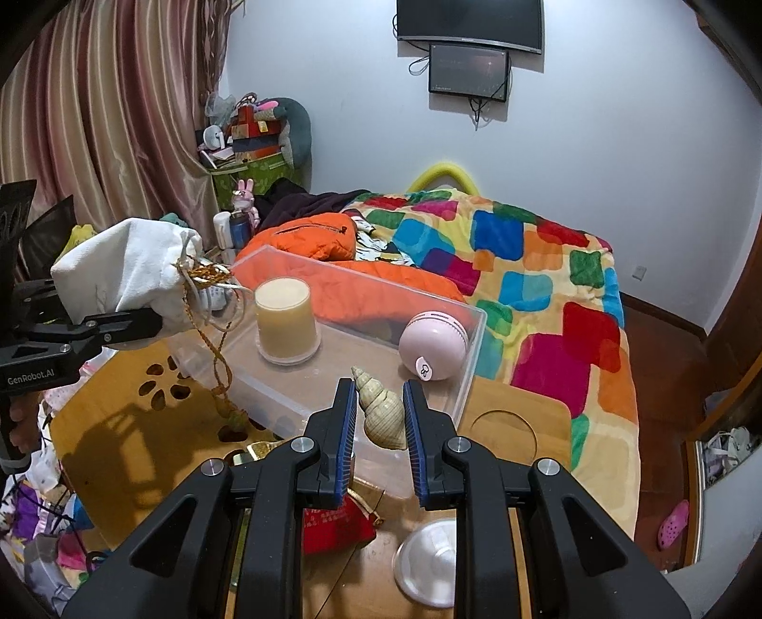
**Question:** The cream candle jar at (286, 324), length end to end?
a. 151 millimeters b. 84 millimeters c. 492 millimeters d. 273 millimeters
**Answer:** b. 84 millimeters

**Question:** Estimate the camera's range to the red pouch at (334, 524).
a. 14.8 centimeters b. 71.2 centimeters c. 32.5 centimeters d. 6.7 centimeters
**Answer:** a. 14.8 centimeters

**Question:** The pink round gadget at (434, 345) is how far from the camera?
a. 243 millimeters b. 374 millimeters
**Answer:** a. 243 millimeters

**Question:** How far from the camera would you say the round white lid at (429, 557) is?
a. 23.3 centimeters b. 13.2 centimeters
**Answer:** b. 13.2 centimeters

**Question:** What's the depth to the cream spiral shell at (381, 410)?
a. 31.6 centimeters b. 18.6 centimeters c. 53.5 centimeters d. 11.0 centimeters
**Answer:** d. 11.0 centimeters

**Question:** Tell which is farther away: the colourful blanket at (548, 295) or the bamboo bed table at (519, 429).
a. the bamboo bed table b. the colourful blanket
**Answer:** b. the colourful blanket

